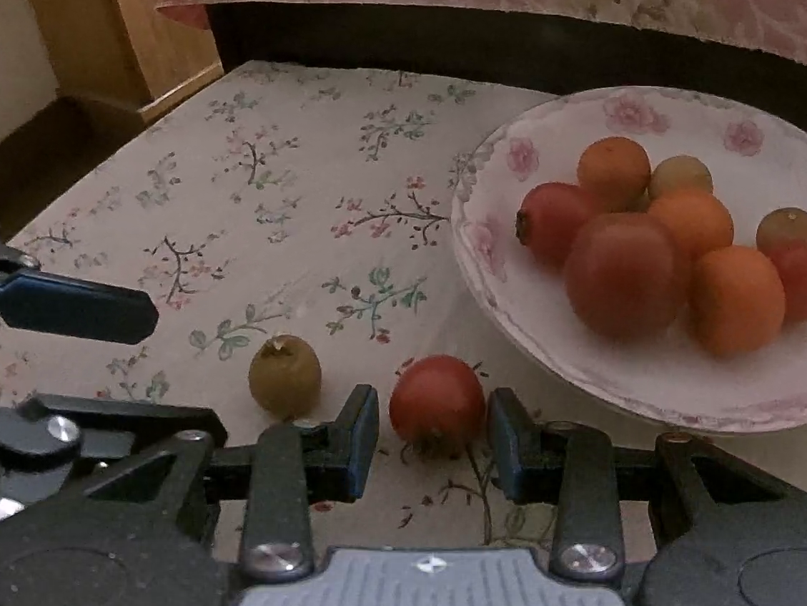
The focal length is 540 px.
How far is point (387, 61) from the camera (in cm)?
34.4
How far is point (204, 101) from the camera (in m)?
0.359
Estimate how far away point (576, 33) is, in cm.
26.5
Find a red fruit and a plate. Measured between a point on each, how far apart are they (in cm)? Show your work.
Red fruit: at (438, 402), depth ≈ 13.4 cm
Plate: at (676, 395), depth ≈ 14.7 cm
Offset across the image ≈ 7.3 cm
Depth offset = 14.7 - 13.4 = 1.3 cm
Distance = √(offset across the image² + depth offset²) = √(7.3² + 1.3²) = 7.4 cm
